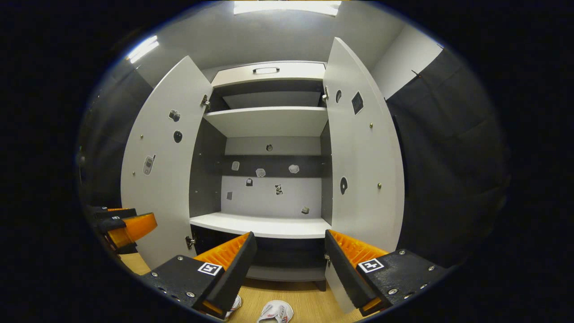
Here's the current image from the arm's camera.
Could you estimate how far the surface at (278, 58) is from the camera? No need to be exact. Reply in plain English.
Relative to the camera, the surface at (278, 58) sits at a depth of 143 cm.
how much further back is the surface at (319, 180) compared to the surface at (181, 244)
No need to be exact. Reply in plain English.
Taking the surface at (181, 244) as the reference, the surface at (319, 180) is farther away by 35 cm.
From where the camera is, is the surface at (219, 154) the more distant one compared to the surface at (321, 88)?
Yes.
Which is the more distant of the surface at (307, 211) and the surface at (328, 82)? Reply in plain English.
From the camera's viewpoint, the farther of the surface at (307, 211) and the surface at (328, 82) is the surface at (307, 211).
